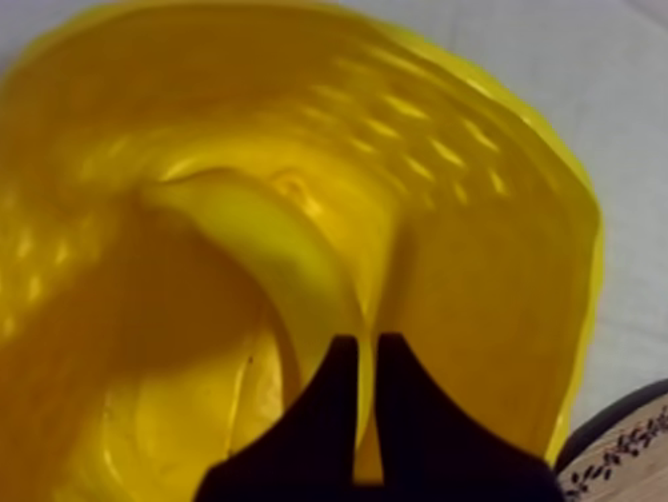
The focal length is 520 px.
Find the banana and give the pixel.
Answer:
(262, 230)

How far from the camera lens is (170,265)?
0.744ft

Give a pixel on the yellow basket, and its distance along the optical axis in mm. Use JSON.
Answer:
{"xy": [500, 187], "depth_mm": 177}

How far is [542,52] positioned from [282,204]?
18.0 centimetres

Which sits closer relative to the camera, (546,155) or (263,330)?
(546,155)

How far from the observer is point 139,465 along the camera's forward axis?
0.735 feet

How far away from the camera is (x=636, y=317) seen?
277mm

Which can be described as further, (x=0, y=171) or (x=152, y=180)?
(x=152, y=180)

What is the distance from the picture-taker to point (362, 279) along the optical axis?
0.24m

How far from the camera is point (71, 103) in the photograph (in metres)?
0.15

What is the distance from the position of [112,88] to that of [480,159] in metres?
0.13

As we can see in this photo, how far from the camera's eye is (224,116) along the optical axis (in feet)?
0.66

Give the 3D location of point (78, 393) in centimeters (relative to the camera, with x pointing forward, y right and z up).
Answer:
(20.2, -11.4, -6.2)

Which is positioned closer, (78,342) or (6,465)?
(6,465)

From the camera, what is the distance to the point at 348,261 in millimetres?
244

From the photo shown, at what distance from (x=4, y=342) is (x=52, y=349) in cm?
3.4

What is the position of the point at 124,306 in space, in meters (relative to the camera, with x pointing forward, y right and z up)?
(0.220, -0.095, -0.025)

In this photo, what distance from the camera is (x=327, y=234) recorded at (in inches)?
9.54

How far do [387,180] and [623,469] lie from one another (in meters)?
0.23
